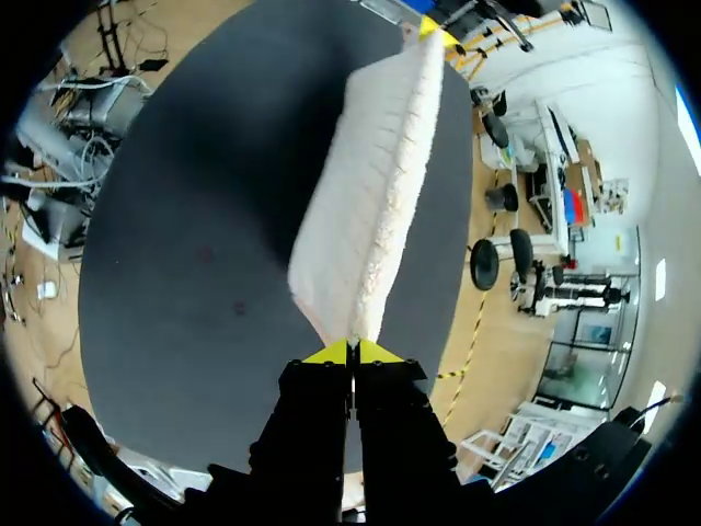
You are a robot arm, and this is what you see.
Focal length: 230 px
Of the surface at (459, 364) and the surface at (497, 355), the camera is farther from the surface at (497, 355).
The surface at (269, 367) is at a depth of 0.28 m.
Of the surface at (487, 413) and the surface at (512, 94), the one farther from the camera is the surface at (487, 413).
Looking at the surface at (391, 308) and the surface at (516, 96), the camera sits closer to the surface at (391, 308).
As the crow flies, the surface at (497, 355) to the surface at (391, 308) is 2.37 m.
